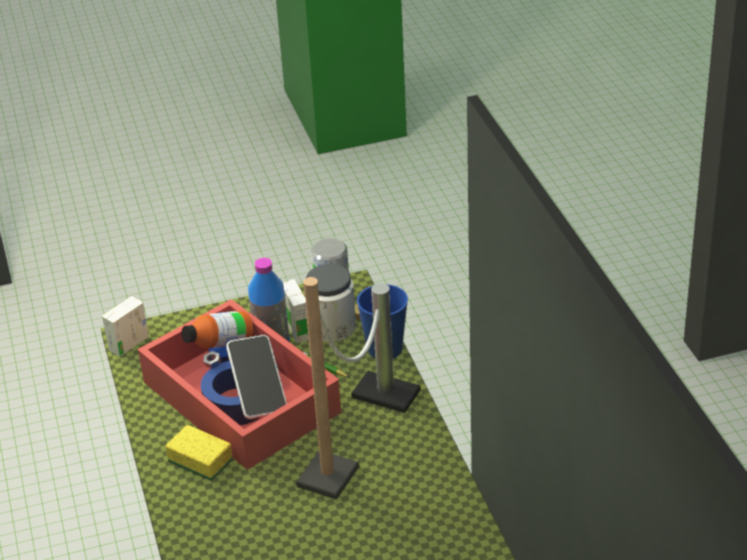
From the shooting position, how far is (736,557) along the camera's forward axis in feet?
6.794

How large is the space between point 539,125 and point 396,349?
6.670 ft

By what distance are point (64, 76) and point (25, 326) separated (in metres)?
1.280

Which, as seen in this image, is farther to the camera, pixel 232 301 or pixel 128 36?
pixel 128 36

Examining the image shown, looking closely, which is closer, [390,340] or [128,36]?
[390,340]

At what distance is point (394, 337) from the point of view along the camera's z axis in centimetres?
270.6

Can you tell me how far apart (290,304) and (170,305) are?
4.332ft

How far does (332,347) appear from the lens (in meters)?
2.401

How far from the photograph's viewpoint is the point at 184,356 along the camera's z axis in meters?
2.744

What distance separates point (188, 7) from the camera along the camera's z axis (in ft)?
17.503

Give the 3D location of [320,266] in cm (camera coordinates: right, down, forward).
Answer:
(-9.4, -2.4, 276.9)

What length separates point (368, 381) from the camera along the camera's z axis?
2675 mm

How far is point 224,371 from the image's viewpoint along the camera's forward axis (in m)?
2.662

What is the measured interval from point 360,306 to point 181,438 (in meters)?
0.396

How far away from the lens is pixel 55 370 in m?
3.835

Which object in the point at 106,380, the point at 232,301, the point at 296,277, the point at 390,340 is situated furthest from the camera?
the point at 296,277

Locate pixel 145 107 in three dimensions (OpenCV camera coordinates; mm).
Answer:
(-705, -532, 4814)
